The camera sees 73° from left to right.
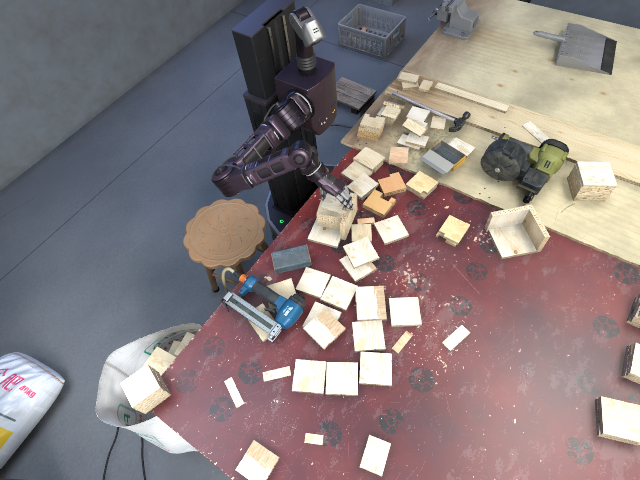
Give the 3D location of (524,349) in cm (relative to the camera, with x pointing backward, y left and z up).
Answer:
(-121.3, -57.2, -30.6)

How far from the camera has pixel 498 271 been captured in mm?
1349

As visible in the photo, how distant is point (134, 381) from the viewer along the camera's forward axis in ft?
3.841

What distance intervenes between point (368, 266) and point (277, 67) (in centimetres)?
76.5

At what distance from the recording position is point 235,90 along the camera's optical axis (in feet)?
10.078

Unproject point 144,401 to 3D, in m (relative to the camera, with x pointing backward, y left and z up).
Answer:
(-1.154, 0.467, -0.429)

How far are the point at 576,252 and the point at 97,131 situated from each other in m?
2.922

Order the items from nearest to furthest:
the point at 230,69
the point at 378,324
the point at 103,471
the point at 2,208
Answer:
the point at 378,324, the point at 103,471, the point at 2,208, the point at 230,69

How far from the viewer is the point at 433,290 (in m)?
1.333

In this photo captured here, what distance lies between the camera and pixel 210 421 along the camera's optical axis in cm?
117.9

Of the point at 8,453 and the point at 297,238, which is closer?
the point at 297,238

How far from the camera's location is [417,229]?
1.458 m

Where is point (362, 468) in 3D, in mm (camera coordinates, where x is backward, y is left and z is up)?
(-1086, -106, -572)

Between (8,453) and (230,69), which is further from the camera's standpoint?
(230,69)

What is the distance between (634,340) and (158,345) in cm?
157.7

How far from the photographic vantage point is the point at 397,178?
1.559m

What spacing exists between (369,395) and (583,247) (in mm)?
825

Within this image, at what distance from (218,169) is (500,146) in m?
0.922

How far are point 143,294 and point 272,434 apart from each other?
1.362 meters

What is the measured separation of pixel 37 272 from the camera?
236.7cm

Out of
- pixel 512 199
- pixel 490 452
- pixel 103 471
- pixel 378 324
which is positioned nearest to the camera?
pixel 490 452

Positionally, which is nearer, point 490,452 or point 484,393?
point 490,452

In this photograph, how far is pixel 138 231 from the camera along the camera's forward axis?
96.92 inches
